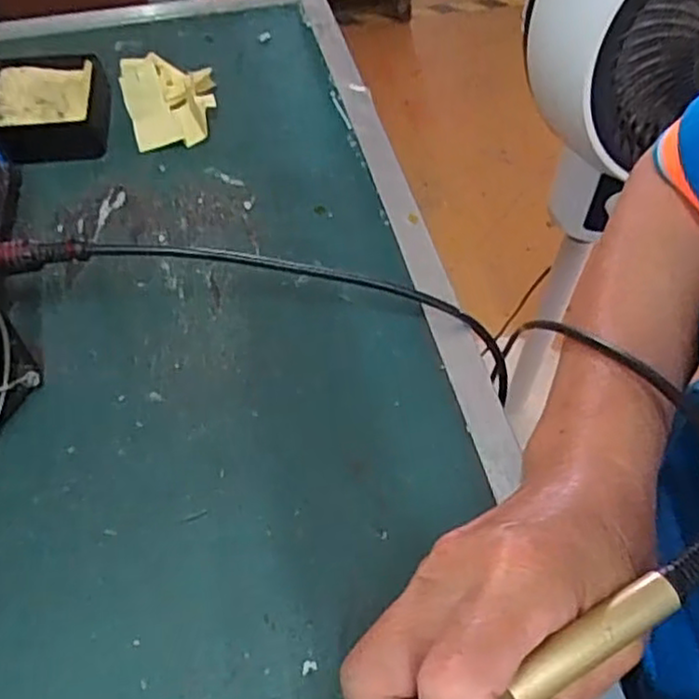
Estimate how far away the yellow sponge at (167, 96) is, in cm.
44.1
